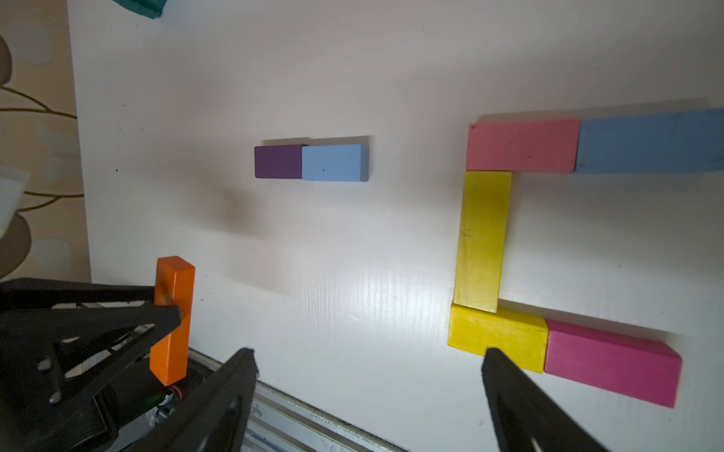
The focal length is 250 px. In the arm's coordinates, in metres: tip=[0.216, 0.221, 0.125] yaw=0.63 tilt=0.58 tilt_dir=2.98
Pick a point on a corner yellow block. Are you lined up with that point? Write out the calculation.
Corner yellow block: at (497, 337)
Going straight down, the gripper lands at: (427, 282)
Offset right in the image ~ 0.051 m
Offset up in the image ~ -0.027 m
Image right, in the arm's axes = (cos(yaw), sin(yaw)) = (cos(0.63), sin(0.63)) = (0.808, 0.589)
Image up, in the arm's axes = (-sin(yaw), cos(yaw)) = (-0.589, 0.808)
Move = offset right * image right + offset up * image up = 0.051 * (0.808, 0.589) + (-0.027) * (-0.589, 0.808) = (0.057, 0.008) m
Target = tip + move = (0.216, 0.221) + (0.057, 0.008) = (0.273, 0.229) m
Distance to move = sqrt(0.057**2 + 0.008**2) = 0.058 m
Lined up (within 0.02 m)? 0.058 >= 0.02, so no
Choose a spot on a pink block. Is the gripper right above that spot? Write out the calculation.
Pink block: at (522, 145)
Going straight down, the gripper lands at: (427, 282)
Offset right in the image ~ 0.060 m
Offset up in the image ~ 0.092 m
Image right, in the arm's axes = (cos(yaw), sin(yaw)) = (cos(0.63), sin(0.63)) = (0.808, 0.589)
Image up, in the arm's axes = (-sin(yaw), cos(yaw)) = (-0.589, 0.808)
Move = offset right * image right + offset up * image up = 0.060 * (0.808, 0.589) + 0.092 * (-0.589, 0.808) = (-0.006, 0.110) m
Target = tip + move = (0.216, 0.221) + (-0.006, 0.110) = (0.210, 0.331) m
Distance to move = sqrt((-0.006)**2 + 0.110**2) = 0.110 m
Lined up (within 0.02 m)? 0.110 >= 0.02, so no
